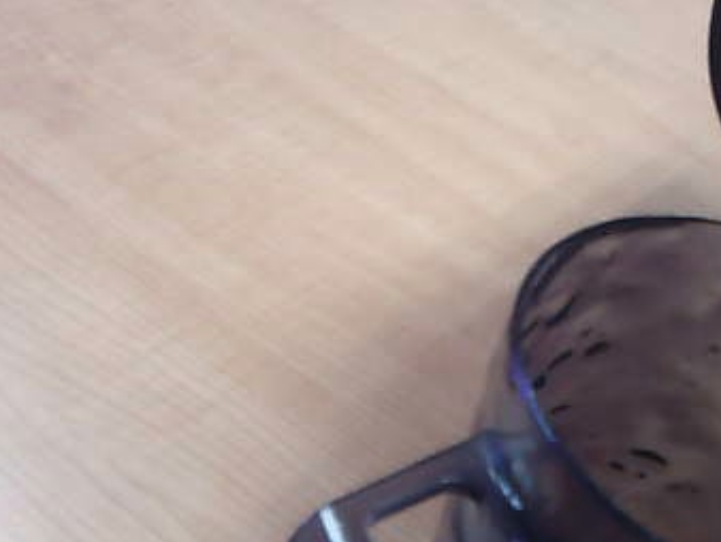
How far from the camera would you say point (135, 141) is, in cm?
The depth of point (135, 141) is 30.8 cm.
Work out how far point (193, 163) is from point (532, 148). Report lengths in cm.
Taking depth into account, point (193, 163) and point (532, 148) are 12.2 cm apart.
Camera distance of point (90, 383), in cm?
Point (90, 383) lies at roughly 23.4 cm from the camera.
